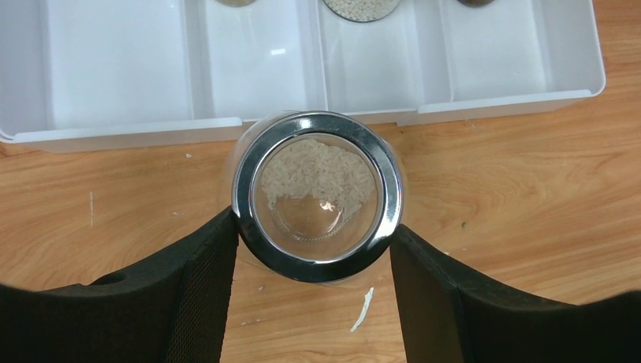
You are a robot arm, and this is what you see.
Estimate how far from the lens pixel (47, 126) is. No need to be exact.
About 22 cm.
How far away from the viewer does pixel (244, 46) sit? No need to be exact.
About 24 cm.
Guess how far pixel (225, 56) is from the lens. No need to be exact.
About 24 cm.
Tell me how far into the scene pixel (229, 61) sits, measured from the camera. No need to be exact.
About 24 cm.
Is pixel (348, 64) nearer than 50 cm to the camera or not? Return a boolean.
True
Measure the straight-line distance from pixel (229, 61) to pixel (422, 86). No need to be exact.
About 14 cm.
